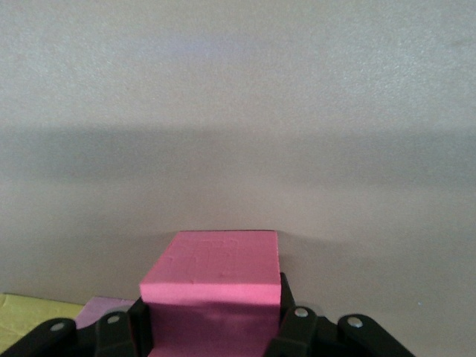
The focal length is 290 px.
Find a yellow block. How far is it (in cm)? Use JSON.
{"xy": [22, 312], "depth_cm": 18.1}
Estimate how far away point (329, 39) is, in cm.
14.8
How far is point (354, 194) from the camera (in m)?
0.17
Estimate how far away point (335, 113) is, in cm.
15.6
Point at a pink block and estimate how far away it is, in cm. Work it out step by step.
Pixel: (210, 291)
Edge pixels: (141, 293), (280, 293)
Size in pixels = 280 − 141 = 139 px
True size ≈ 5.5 cm
Distance = focal length × true size ÷ size in pixels = 290 × 5.5 ÷ 139 = 11.5 cm
